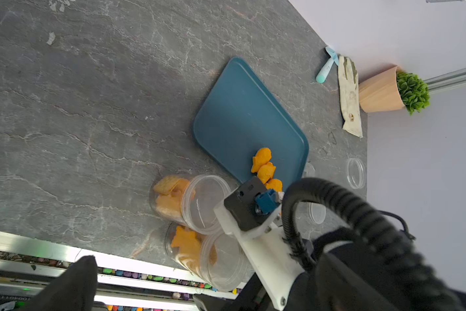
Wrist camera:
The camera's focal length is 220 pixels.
| the teal tray at 241,118 offset from gripper (L/R) | 3.4 in right. |
| the teal tray at 241,118 depth | 18.3 in. |
